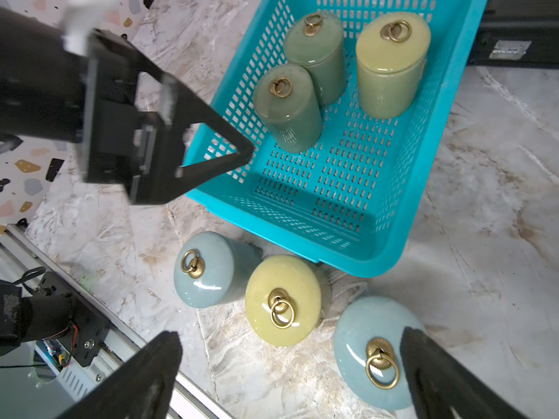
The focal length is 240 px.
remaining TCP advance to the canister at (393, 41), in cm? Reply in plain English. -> Ignoring sideways offset, the canister at (393, 41) is ahead of the fingertips along the gripper's axis by 24.2 cm.
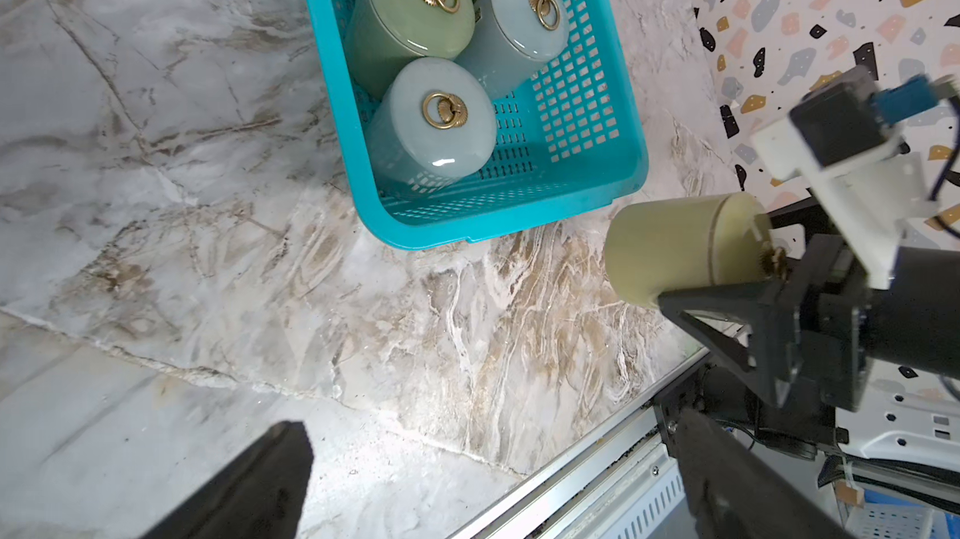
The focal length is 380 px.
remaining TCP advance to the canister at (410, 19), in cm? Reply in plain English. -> Ignoring sideways offset, the canister at (410, 19) is ahead of the fingertips along the gripper's axis by 21.7 cm.
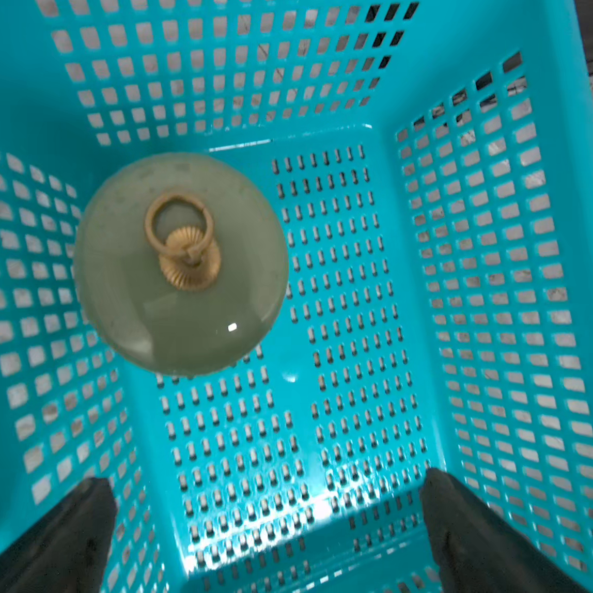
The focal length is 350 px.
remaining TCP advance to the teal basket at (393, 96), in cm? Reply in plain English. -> Ignoring sideways offset, the teal basket at (393, 96) is ahead of the fingertips along the gripper's axis by 17.3 cm.
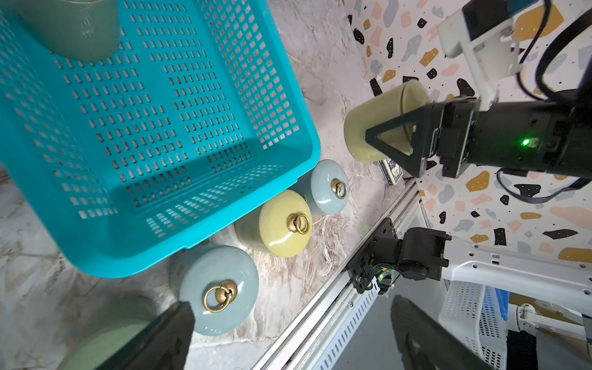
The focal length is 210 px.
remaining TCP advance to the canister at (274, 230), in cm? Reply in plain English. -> Ignoring sideways offset, the canister at (274, 230) is ahead of the fingertips along the gripper's axis by 13.8 cm.
